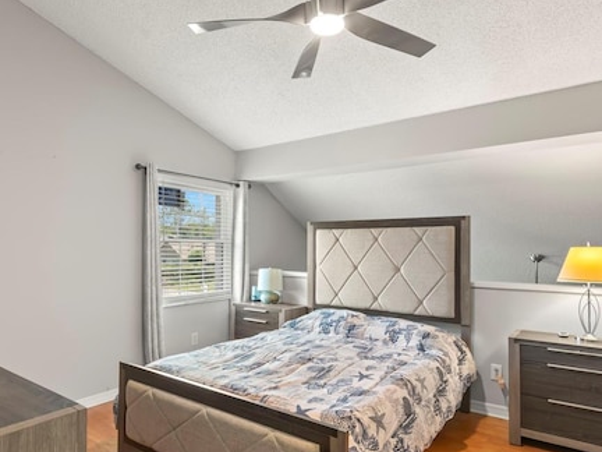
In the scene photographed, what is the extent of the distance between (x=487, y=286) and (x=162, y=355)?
2997 millimetres

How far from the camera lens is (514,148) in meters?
3.28

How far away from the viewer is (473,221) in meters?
4.48

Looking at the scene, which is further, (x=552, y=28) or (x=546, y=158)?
(x=546, y=158)

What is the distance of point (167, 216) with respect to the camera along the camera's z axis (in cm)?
427

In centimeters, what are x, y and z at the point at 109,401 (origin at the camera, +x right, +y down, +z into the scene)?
(-168, 153, 362)

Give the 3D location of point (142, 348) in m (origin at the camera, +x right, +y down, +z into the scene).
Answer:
(-1.49, 1.15, 3.91)

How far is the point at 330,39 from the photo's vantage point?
299 centimetres

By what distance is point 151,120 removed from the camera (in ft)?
13.4

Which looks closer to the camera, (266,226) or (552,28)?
(552,28)

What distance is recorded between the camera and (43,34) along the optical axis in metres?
3.38

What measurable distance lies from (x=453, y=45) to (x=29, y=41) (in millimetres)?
3109

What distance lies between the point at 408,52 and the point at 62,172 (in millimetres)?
2808

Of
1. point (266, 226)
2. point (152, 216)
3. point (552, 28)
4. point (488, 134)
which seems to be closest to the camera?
point (552, 28)

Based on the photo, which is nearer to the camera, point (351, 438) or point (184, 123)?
point (351, 438)

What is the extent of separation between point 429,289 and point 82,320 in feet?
9.70

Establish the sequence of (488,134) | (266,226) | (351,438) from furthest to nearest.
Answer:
1. (266,226)
2. (488,134)
3. (351,438)

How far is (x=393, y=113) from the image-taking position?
3.66 m

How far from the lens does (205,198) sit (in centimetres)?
470

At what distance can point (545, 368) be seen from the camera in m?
2.83

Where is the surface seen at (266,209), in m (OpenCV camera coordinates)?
(-0.44, -0.20, 5.49)

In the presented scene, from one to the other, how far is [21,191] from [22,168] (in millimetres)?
180

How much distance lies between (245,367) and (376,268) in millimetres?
1759
